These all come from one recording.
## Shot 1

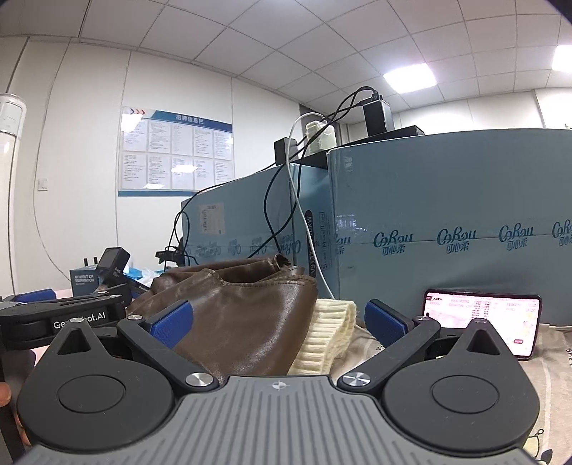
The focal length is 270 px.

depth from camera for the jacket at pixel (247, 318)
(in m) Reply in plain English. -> Along the camera's viewing axis, the jacket at pixel (247, 318) is 0.26 meters out.
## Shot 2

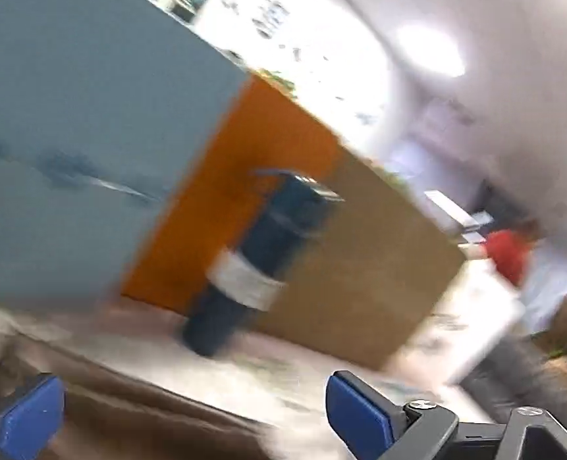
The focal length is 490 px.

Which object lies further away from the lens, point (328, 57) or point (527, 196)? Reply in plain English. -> Of the pair point (328, 57) and point (527, 196), the one farther out is point (527, 196).
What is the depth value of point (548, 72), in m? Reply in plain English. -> In this image, the depth of point (548, 72) is roughly 3.06 meters.
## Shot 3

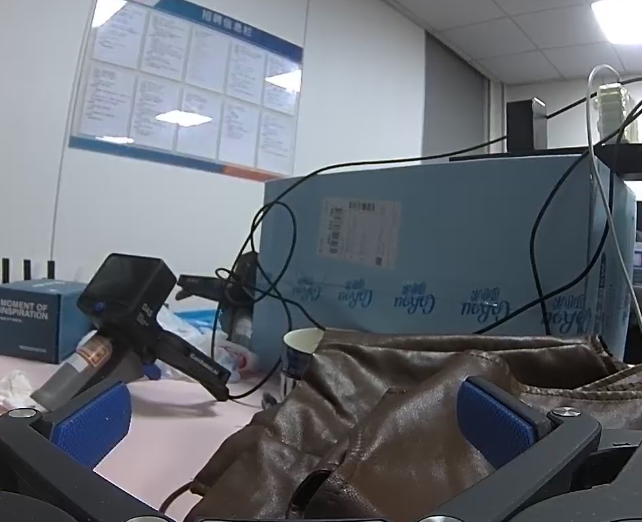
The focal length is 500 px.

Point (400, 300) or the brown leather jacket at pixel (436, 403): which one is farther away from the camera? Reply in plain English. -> Of point (400, 300) and the brown leather jacket at pixel (436, 403), the one sitting further away is point (400, 300).
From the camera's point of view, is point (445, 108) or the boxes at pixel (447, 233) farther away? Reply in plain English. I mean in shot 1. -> Of the boxes at pixel (447, 233) and point (445, 108), the camera is farther from point (445, 108).
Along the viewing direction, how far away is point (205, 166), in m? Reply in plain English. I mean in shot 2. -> The camera sees point (205, 166) at a depth of 0.46 meters.
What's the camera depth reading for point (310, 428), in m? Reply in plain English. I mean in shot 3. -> Point (310, 428) lies at roughly 0.27 meters from the camera.
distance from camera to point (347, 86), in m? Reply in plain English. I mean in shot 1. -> From the look of it, point (347, 86) is 2.92 meters from the camera.
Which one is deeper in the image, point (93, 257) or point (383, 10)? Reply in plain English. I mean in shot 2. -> As for point (383, 10) and point (93, 257), the farther away is point (383, 10).
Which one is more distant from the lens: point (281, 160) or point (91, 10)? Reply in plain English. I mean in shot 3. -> Of point (281, 160) and point (91, 10), the one with the larger depth is point (281, 160).
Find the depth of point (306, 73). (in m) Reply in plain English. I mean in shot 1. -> Point (306, 73) is at a depth of 2.70 meters.
